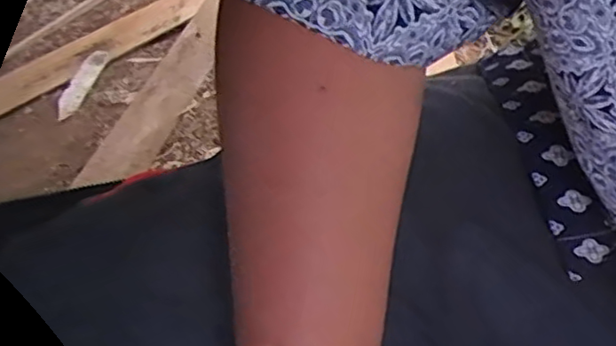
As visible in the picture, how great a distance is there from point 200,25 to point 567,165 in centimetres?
53.8

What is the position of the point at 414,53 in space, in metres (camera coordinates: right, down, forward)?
(0.040, -0.044, 0.233)

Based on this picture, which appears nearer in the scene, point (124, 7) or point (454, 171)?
point (454, 171)

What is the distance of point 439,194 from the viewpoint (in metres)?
0.30

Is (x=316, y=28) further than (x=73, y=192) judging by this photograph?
No

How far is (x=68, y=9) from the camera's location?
82.6 cm

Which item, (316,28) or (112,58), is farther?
(112,58)

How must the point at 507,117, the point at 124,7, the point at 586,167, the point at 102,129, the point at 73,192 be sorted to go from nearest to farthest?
the point at 586,167 < the point at 507,117 < the point at 73,192 < the point at 102,129 < the point at 124,7

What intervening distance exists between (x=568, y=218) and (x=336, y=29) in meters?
0.15

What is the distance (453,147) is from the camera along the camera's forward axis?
31.2 cm

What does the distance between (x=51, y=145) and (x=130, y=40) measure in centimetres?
18.0

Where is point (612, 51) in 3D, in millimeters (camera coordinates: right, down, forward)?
(102, -41, 211)

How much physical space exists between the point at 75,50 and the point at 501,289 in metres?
0.61

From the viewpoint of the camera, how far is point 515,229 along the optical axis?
28.9 cm

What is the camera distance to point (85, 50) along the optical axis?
728mm

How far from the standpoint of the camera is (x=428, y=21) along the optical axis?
0.23m

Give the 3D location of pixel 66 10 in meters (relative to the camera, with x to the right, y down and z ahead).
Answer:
(-0.320, -0.216, 0.829)

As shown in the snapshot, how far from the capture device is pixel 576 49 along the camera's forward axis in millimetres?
217

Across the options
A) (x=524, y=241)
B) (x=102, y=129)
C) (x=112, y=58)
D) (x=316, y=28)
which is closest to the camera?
(x=316, y=28)

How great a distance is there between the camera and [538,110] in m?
0.32

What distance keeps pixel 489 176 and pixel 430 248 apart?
0.155 ft

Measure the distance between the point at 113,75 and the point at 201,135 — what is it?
0.15 meters

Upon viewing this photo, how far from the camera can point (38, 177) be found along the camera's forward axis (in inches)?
23.73
